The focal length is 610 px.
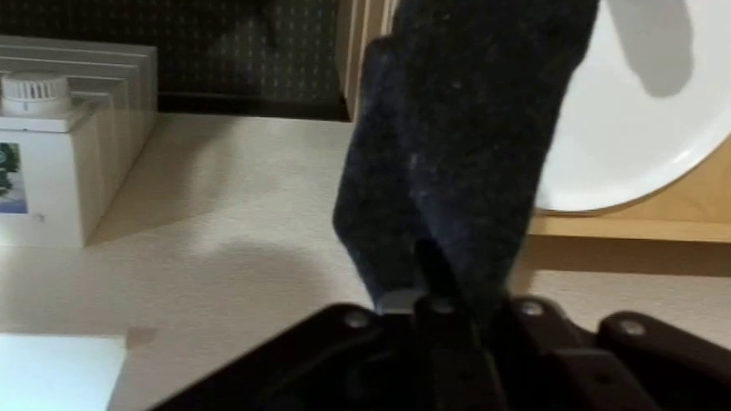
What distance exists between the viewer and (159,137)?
997 mm

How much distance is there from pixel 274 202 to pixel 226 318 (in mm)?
265

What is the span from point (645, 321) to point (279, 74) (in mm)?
1141

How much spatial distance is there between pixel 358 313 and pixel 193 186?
74.7 cm

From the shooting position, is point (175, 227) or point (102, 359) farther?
point (175, 227)

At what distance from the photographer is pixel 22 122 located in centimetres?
57.7

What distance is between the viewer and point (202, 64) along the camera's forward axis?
118.5 cm

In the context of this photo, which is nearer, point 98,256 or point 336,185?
point 98,256

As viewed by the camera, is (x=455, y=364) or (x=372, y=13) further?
(x=372, y=13)

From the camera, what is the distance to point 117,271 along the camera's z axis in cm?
61.8

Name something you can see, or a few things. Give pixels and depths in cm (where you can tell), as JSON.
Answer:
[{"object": "tray", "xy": [613, 159], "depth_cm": 51.5}, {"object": "sock", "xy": [473, 76]}]

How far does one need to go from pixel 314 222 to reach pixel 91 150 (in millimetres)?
270

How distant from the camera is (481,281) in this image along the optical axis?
0.138 meters

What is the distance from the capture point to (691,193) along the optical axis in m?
0.541

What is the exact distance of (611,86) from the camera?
49.2 cm

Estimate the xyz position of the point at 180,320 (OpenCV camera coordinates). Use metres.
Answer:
(-0.170, 0.106, 0.554)

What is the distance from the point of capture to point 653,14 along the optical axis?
47.1 cm

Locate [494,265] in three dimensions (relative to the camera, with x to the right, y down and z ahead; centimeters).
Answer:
(2.9, 1.3, 13.6)
